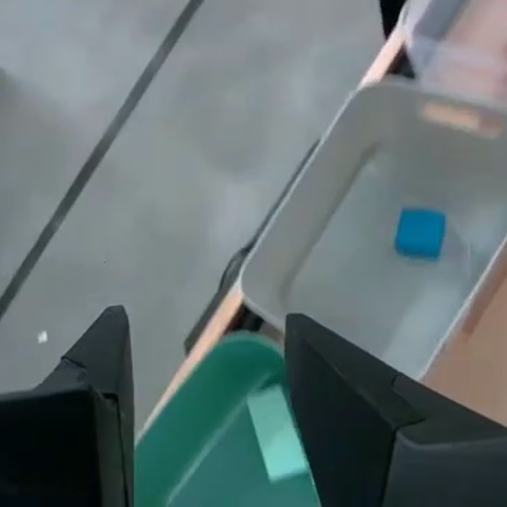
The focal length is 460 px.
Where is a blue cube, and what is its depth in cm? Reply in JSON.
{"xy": [423, 233], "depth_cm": 33.2}
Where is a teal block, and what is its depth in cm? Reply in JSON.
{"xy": [278, 437], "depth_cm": 33.6}
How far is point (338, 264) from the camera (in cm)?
38.4
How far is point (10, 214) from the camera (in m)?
2.053
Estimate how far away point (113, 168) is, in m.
1.839
